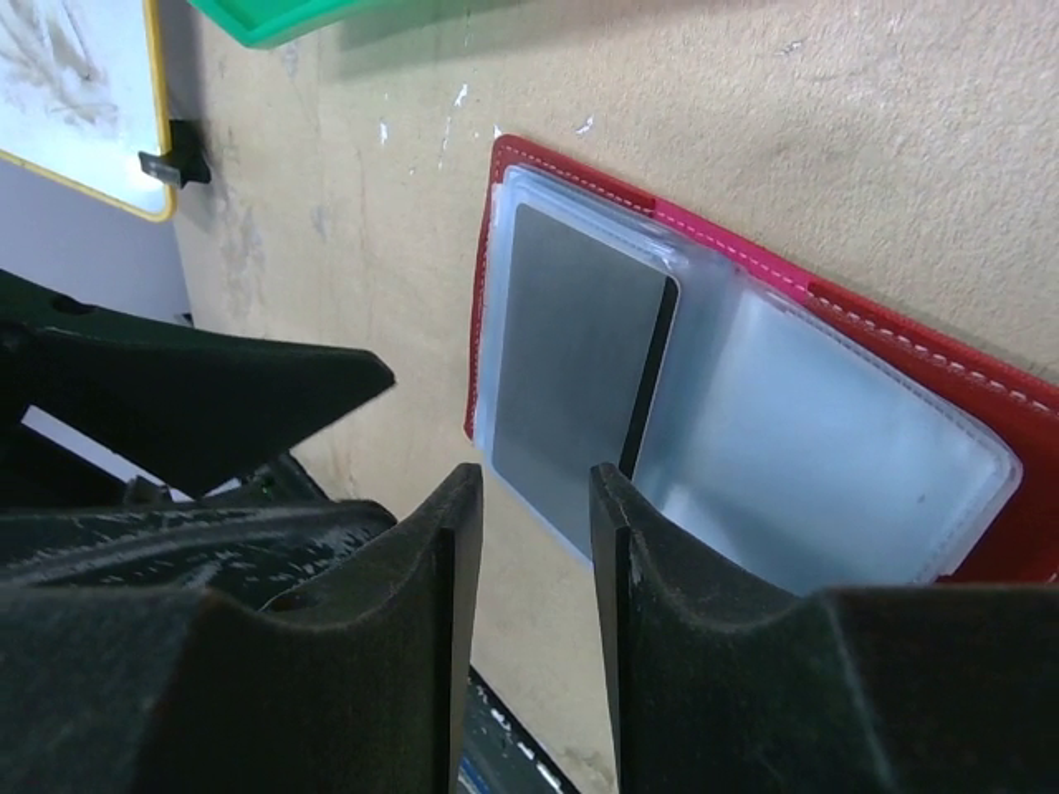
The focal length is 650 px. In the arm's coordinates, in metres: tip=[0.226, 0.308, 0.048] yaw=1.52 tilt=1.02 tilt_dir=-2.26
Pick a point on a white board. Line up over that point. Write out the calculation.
White board: pixel (83, 103)
Going straight down, the gripper lands at: (602, 451)
Error right in the picture ~ -0.414 m
Error up in the picture ~ 0.104 m
Picture right, in the arm's axes = (cos(yaw), sin(yaw)) = (cos(1.52), sin(1.52)) = (0.051, 0.999)
Picture up, in the arm's axes = (-sin(yaw), cos(yaw)) = (-0.999, 0.051)
Move = error right * picture right + error up * picture up = -0.414 * (0.051, 0.999) + 0.104 * (-0.999, 0.051) = (-0.125, -0.408) m
New position = tip + move = (0.226, 0.308) + (-0.125, -0.408) = (0.101, -0.100) m
Distance to move = sqrt((-0.125)**2 + (-0.408)**2) = 0.427 m
Lined up before moving (within 0.02 m)? 0.427 >= 0.02, so no
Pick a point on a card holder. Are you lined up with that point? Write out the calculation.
Card holder: pixel (634, 351)
Going straight down, the gripper lands at: (602, 451)
Error right in the picture ~ 0.010 m
Error up in the picture ~ 0.028 m
Picture right, in the arm's axes = (cos(yaw), sin(yaw)) = (cos(1.52), sin(1.52)) = (0.051, 0.999)
Picture up, in the arm's axes = (-sin(yaw), cos(yaw)) = (-0.999, 0.051)
Move = error right * picture right + error up * picture up = 0.010 * (0.051, 0.999) + 0.028 * (-0.999, 0.051) = (-0.027, 0.011) m
New position = tip + move = (0.226, 0.308) + (-0.027, 0.011) = (0.199, 0.319) m
Distance to move = sqrt((-0.027)**2 + 0.011**2) = 0.029 m
Lined up (within 0.02 m)? 0.029 >= 0.02, so no
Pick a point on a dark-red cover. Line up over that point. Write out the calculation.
Dark-red cover: pixel (1013, 401)
Going straight down, the gripper lands at: (602, 451)
Error right in the picture ~ 0.077 m
Error up in the picture ~ 0.032 m
Picture right, in the arm's axes = (cos(yaw), sin(yaw)) = (cos(1.52), sin(1.52)) = (0.051, 0.999)
Picture up, in the arm's axes = (-sin(yaw), cos(yaw)) = (-0.999, 0.051)
Move = error right * picture right + error up * picture up = 0.077 * (0.051, 0.999) + 0.032 * (-0.999, 0.051) = (-0.028, 0.079) m
New position = tip + move = (0.226, 0.308) + (-0.028, 0.079) = (0.198, 0.387) m
Distance to move = sqrt((-0.028)**2 + 0.079**2) = 0.084 m
Lined up before moving (within 0.02 m)? 0.084 >= 0.02, so no
